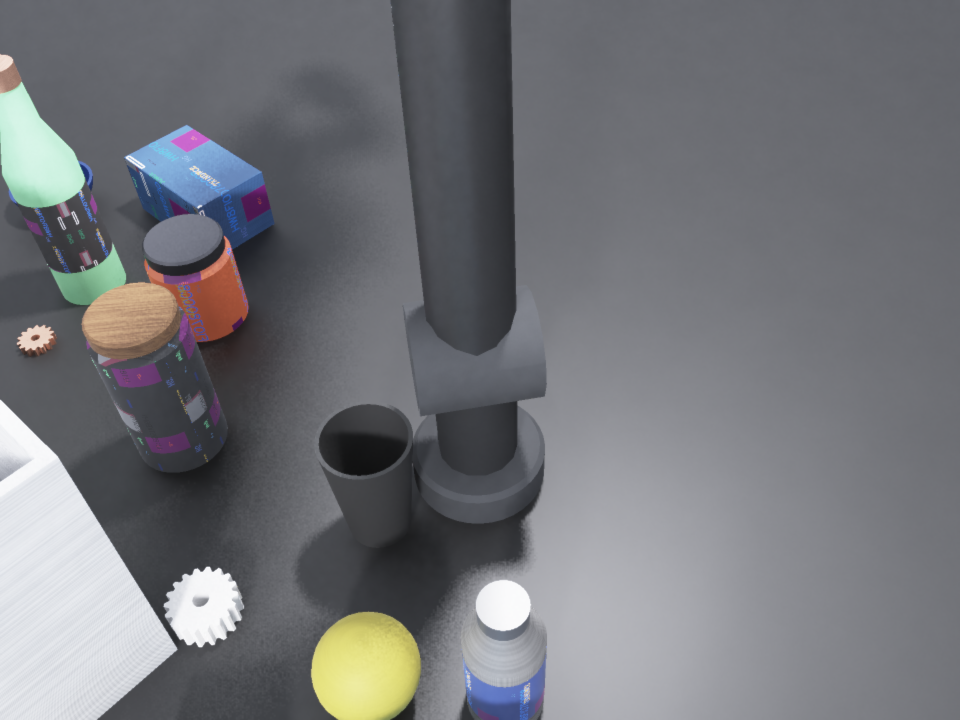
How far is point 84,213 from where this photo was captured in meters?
0.802

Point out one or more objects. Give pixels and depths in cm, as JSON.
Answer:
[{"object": "gear", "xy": [204, 606], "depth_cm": 62.3}]

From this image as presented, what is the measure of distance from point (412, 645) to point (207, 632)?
14.7cm

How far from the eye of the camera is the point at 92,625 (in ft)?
1.786

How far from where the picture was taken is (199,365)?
676 millimetres

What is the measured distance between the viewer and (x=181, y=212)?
883mm

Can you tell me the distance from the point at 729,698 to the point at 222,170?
2.129ft

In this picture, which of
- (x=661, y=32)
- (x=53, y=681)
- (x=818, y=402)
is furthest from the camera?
(x=661, y=32)

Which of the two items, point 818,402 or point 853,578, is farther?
point 818,402

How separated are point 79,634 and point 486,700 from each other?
9.62 inches

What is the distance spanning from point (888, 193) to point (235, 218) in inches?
25.99

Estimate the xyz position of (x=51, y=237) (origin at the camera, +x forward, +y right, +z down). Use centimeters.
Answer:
(79.9, -37.6, -10.7)

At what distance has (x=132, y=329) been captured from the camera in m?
0.625

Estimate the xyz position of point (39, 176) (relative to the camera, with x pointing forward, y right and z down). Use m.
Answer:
(0.757, -0.366, -0.152)

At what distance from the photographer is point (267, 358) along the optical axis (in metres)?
0.806

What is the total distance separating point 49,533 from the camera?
48.2cm

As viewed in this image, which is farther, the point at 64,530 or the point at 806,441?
the point at 806,441

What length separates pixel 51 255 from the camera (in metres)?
0.816
